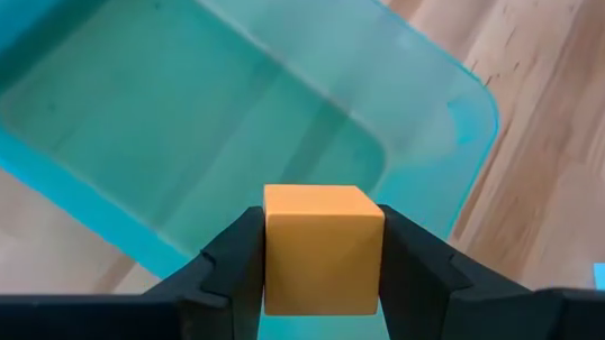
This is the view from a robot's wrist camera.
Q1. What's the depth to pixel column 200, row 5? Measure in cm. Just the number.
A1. 18.8

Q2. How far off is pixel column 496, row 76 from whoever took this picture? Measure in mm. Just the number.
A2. 239

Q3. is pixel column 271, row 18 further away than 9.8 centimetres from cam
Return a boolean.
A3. True

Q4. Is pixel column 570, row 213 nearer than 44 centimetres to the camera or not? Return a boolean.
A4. True

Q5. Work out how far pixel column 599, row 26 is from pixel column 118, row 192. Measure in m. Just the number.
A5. 0.348

